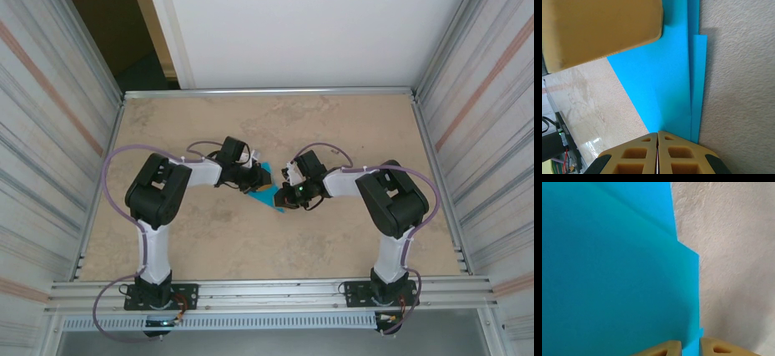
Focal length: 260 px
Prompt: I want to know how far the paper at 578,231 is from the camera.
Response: About 6.0 cm.

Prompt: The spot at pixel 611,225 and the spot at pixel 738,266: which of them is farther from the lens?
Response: It's the spot at pixel 738,266.

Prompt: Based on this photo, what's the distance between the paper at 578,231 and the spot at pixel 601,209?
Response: 0.8 cm

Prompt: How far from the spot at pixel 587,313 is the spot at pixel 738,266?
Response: Close to 8.7 cm.

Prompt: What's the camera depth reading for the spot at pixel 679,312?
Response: The camera is 9.7 cm from the spot at pixel 679,312.

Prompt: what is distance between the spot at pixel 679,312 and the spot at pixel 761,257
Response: Around 8.0 cm.

